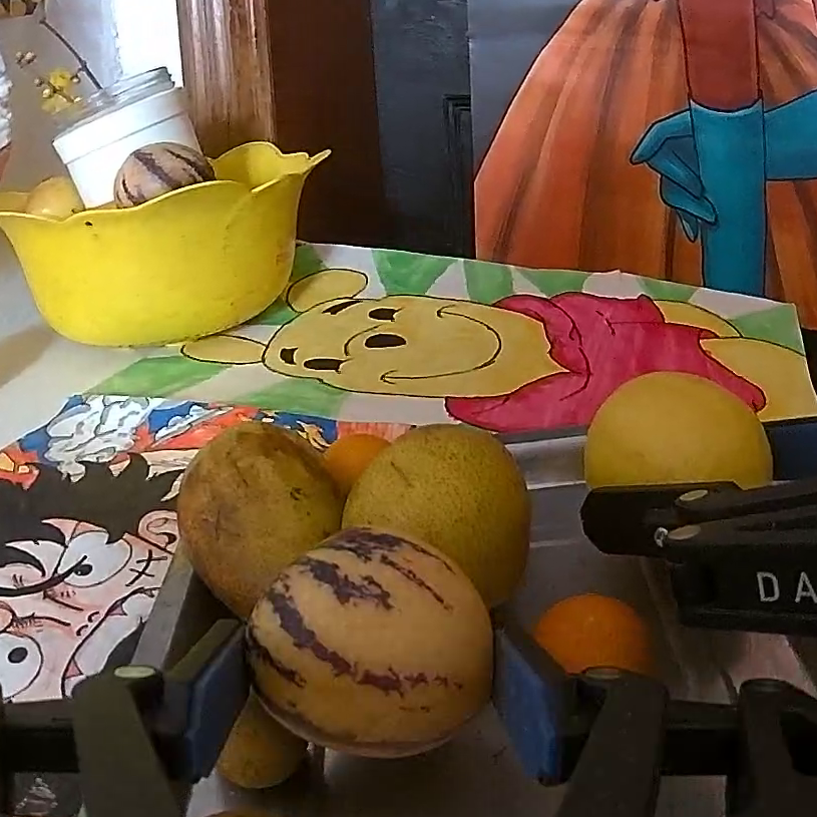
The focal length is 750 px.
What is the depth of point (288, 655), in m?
0.136
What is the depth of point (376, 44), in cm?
65.8
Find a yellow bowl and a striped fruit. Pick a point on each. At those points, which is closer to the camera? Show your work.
Yellow bowl: at (198, 261), depth ≈ 37.9 cm
Striped fruit: at (371, 636), depth ≈ 13.4 cm
Depths: 13.4 < 37.9
Answer: striped fruit
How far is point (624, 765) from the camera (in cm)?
7.5
